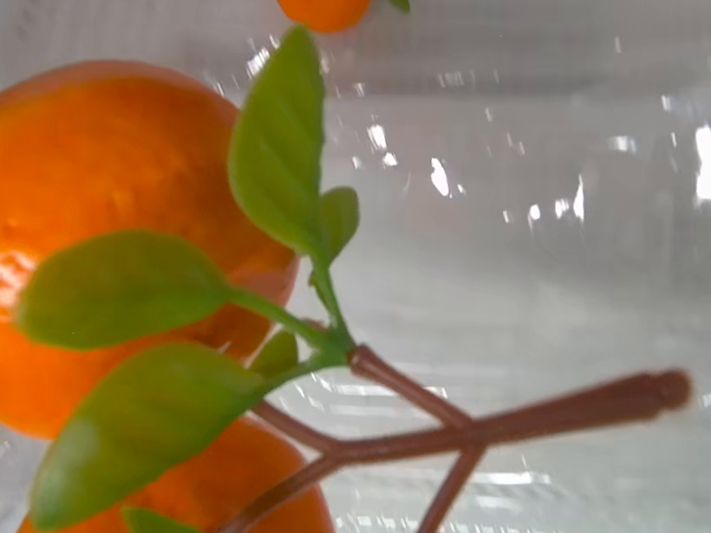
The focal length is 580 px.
Please report the distance between the lens and the point at (530,507).
approx. 271 millimeters

whats closer to the camera the point at (453,249) or the point at (99,148)
the point at (99,148)

Could you tell me how far apart the point at (3,282) and the point at (617,529) really are?
approx. 266 millimeters

whats closer to the camera the point at (617,529) or the point at (26,304)
the point at (26,304)

